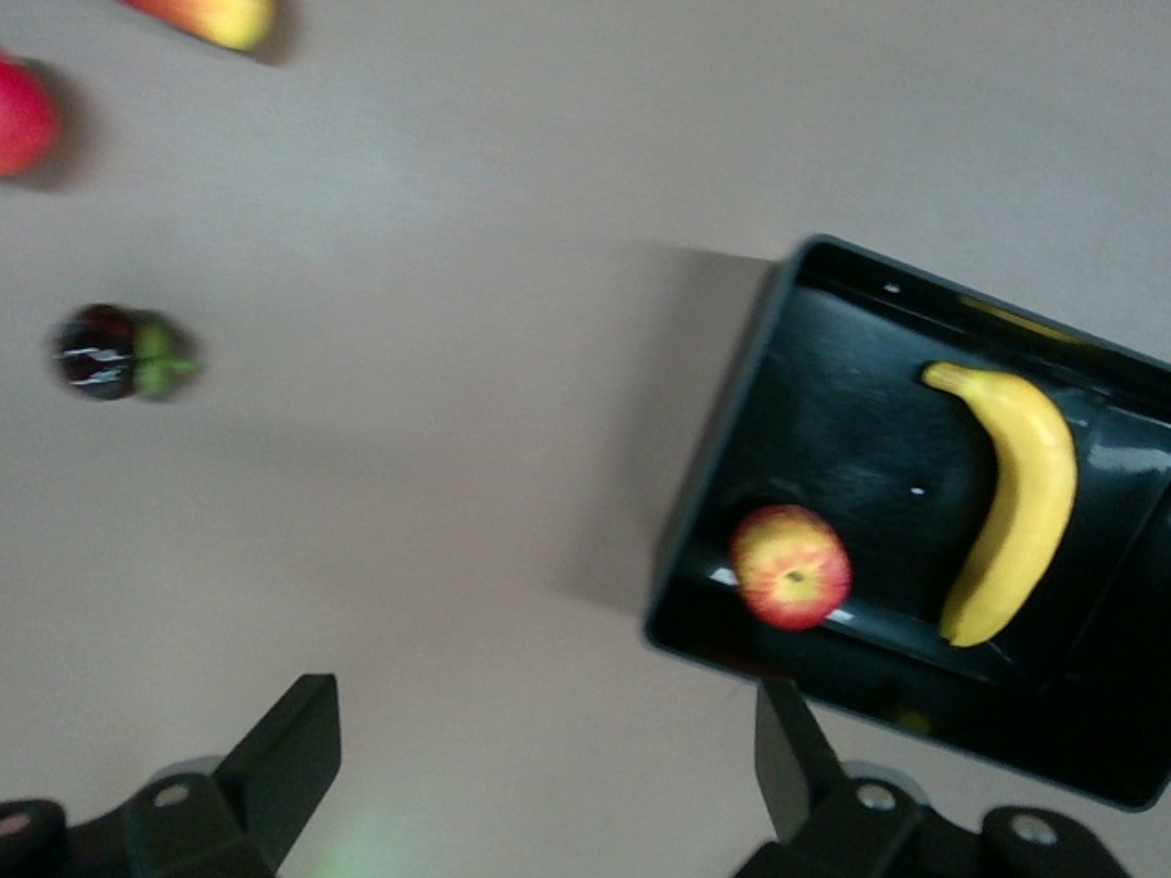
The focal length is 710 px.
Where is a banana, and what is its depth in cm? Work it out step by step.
Pixel: (1010, 556)
Opposite edges: (996, 371), (1013, 614)
Size in pixels = √((1013 − 996)² + (614 − 371)²) = 244 px
Physical size ≈ 15.6 cm
Distance from the camera = focal length × physical size ÷ size in pixels = 710 × 15.6 ÷ 244 = 45.4 cm
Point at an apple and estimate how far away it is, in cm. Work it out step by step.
Pixel: (791, 562)
Opposite edges: (761, 509), (818, 622)
Size in pixels = √((818 − 761)² + (622 − 509)²) = 127 px
Physical size ≈ 7.6 cm
Distance from the camera = focal length × physical size ÷ size in pixels = 710 × 7.6 ÷ 127 = 42.5 cm
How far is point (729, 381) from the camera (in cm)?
46.7
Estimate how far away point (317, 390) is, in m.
0.48
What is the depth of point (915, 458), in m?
0.47
